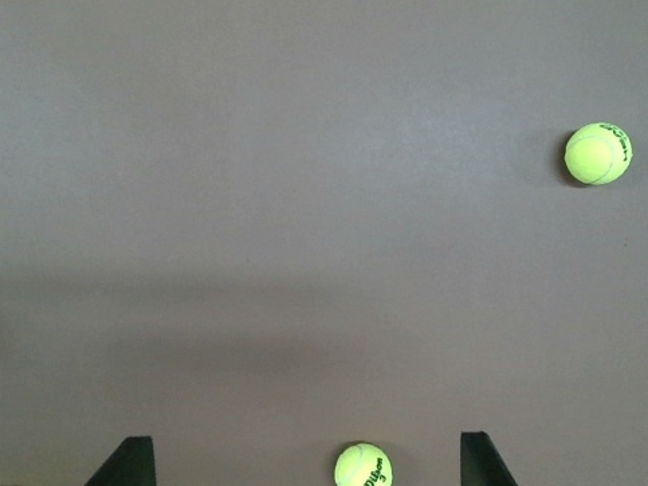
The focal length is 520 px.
less depth (pixel x=472, y=466 vs pixel x=28, y=191) ... Pixel x=472, y=466.
lens-to-pixel x=274, y=482 distance ... 653 millimetres.
measured distance pixel x=412, y=482 to pixel x=368, y=232 ... 319 millimetres.
dist pixel x=28, y=191 to pixel x=274, y=482 ... 470 millimetres.
pixel x=412, y=482 distance from viewpoint ... 641 millimetres.
camera-to-pixel x=172, y=218 distance ... 631 millimetres.
distance between pixel x=472, y=466 and pixel x=302, y=42 ... 552 millimetres.
distance camera to pixel x=368, y=232 ... 616 millimetres.
